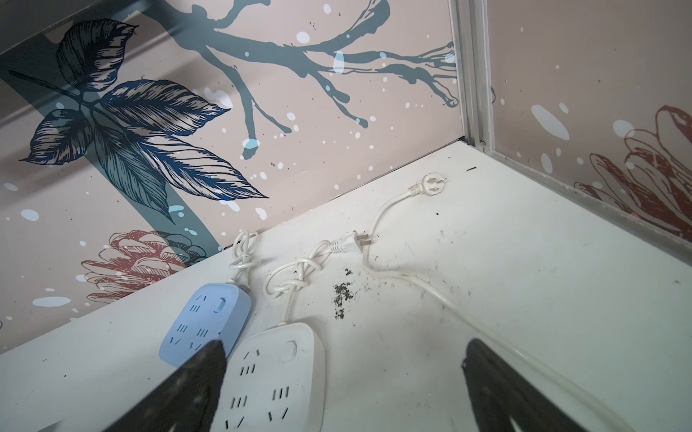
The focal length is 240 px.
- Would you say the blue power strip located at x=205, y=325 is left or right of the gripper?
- Confirmed: left.
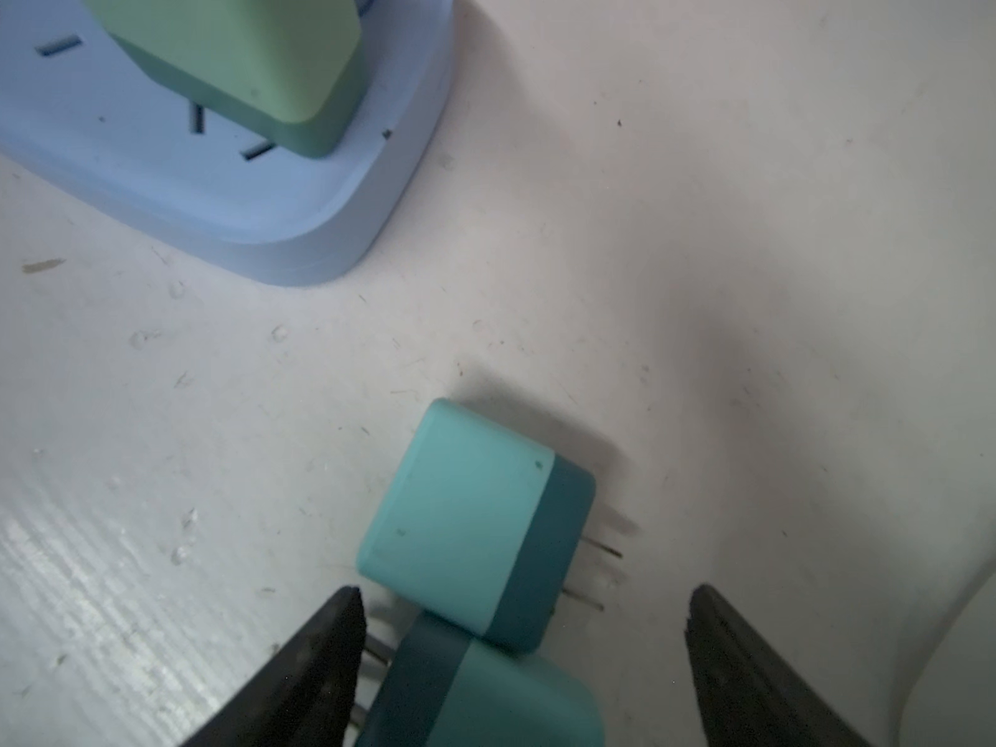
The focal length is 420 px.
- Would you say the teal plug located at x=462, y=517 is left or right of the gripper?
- Confirmed: left.
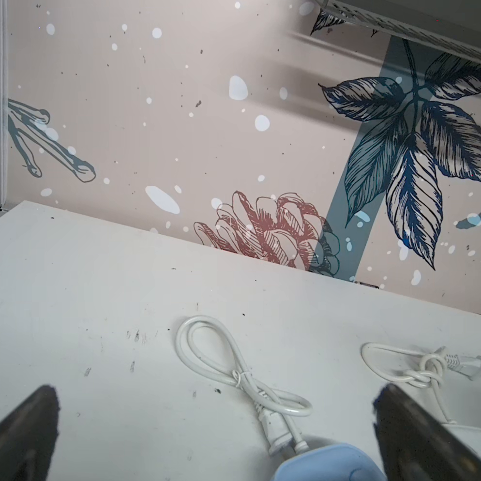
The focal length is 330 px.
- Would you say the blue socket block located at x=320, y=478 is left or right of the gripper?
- Confirmed: right.
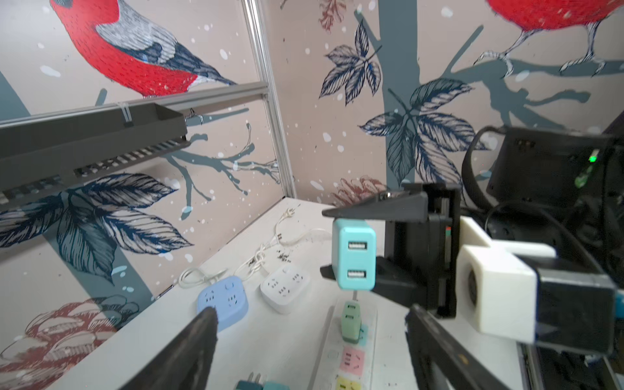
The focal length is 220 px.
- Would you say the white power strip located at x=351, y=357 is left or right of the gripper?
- Confirmed: right.
